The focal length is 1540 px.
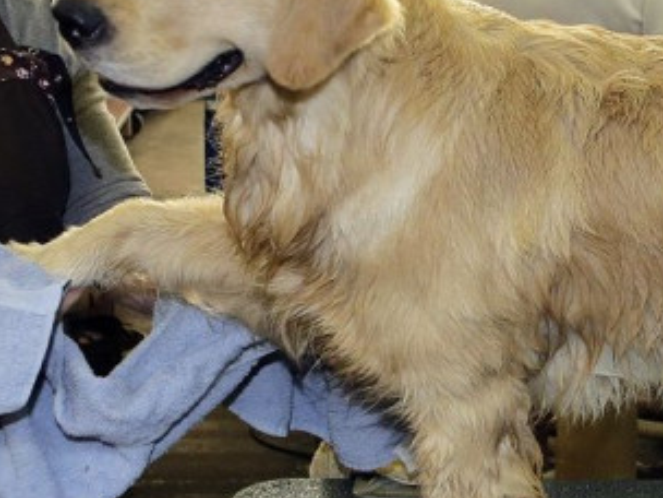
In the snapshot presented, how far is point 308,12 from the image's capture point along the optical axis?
60.7 inches

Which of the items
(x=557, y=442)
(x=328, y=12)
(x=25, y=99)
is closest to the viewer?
(x=328, y=12)

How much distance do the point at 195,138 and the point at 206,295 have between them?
606cm

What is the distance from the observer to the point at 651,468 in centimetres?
410

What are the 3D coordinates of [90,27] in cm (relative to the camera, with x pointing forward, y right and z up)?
(157, -24, 23)

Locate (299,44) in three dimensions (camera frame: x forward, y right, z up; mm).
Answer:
(1545, -32, 205)

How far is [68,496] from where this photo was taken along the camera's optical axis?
1.77 m

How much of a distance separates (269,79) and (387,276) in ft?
0.79

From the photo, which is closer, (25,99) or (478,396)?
(478,396)

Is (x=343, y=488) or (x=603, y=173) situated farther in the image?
(x=343, y=488)

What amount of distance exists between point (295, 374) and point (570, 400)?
13.6 inches

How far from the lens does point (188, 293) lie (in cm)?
176

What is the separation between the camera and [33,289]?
62.4 inches

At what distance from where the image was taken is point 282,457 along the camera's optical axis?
13.9ft

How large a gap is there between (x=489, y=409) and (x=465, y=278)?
0.48 feet

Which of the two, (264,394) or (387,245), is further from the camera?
(264,394)

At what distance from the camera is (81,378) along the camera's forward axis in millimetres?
1714

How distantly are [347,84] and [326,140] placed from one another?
6 centimetres

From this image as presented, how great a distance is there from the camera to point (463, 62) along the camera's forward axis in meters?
1.65

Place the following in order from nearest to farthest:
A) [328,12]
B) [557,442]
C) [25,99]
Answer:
1. [328,12]
2. [25,99]
3. [557,442]

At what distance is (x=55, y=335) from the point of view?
5.68 ft

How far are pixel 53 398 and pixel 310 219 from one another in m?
0.37

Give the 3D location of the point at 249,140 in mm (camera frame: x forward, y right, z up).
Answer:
(1676, -88, 117)
